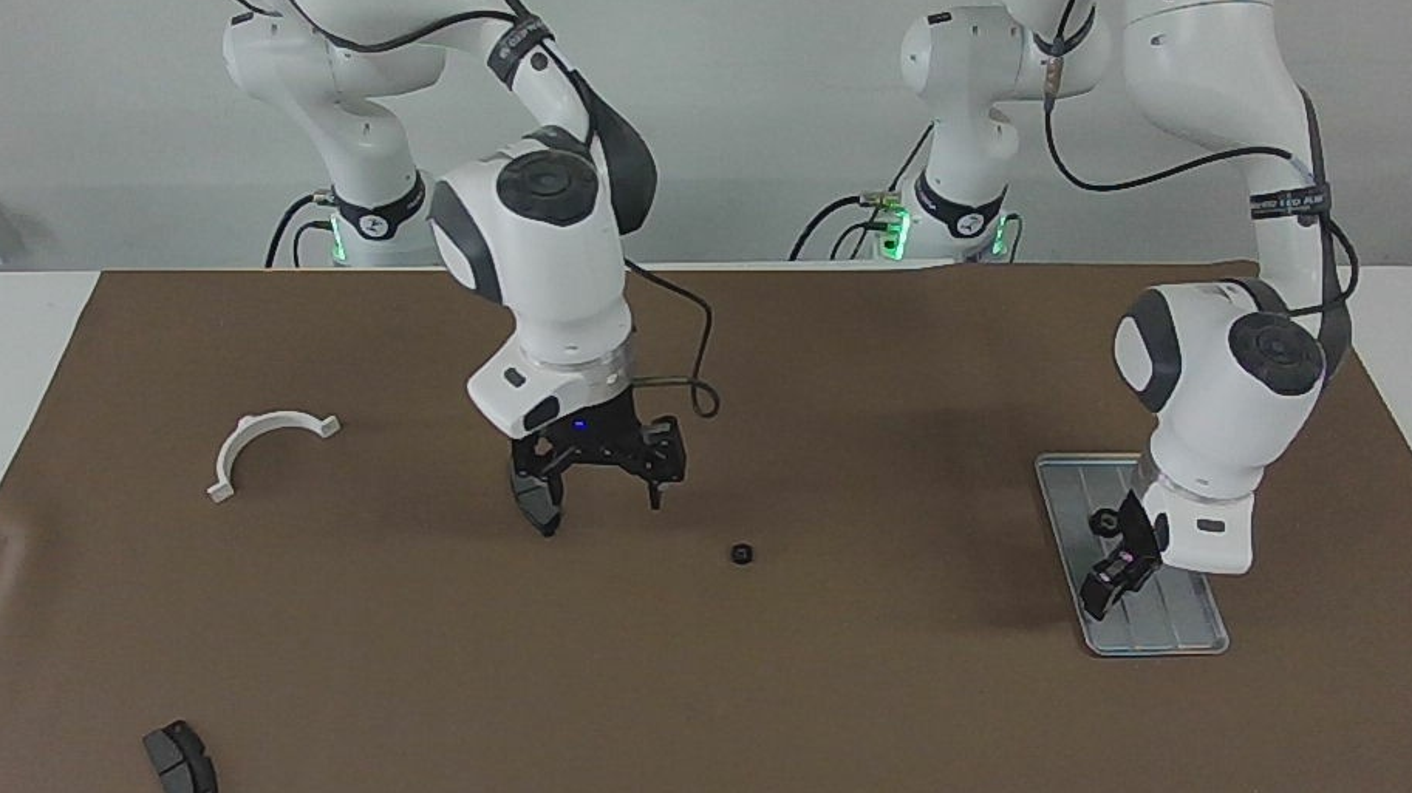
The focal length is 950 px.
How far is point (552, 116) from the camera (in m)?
0.754
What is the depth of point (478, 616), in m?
0.951
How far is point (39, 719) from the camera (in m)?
0.878
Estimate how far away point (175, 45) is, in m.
1.620
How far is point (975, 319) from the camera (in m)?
1.196
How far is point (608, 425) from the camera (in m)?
0.762
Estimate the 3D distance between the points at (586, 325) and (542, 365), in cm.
5.2
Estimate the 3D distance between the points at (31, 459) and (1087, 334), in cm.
123.7
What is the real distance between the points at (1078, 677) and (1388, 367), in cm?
63.4
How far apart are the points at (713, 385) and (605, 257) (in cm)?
50.6
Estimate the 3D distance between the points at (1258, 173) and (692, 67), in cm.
112.0
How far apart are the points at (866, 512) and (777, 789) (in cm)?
31.7
